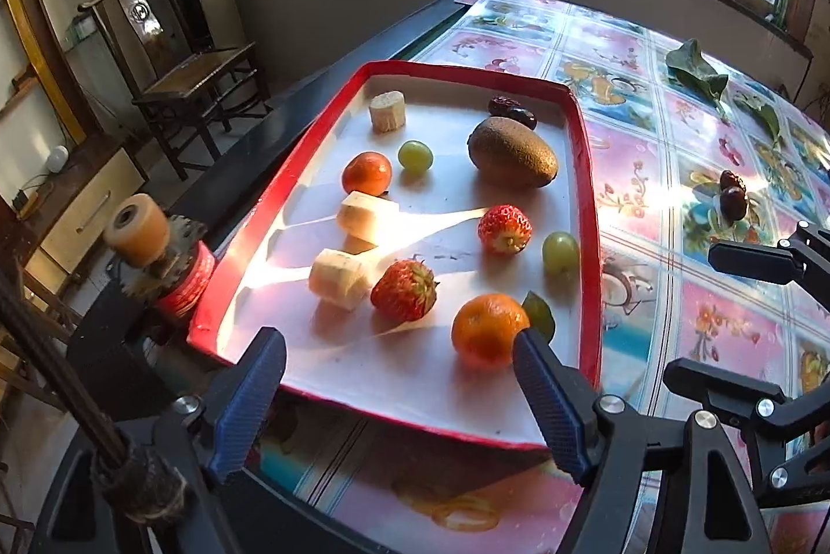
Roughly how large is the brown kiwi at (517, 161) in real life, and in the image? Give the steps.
Physical span ≈ 5.8 cm
Opposite edges: (475, 128), (546, 184)
Span in the image = √((546 - 475)² + (184 - 128)²) = 90 px
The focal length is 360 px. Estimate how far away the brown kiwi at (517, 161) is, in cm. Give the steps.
Depth = focal length × physical span / span in the image = 360 × 5.8 / 90 = 23.2 cm
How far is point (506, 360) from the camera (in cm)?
14.5
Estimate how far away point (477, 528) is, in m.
0.118
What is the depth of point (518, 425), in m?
0.147
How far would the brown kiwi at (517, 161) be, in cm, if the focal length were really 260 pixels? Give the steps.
Depth = focal length × physical span / span in the image = 260 × 5.8 / 90 = 16.8 cm
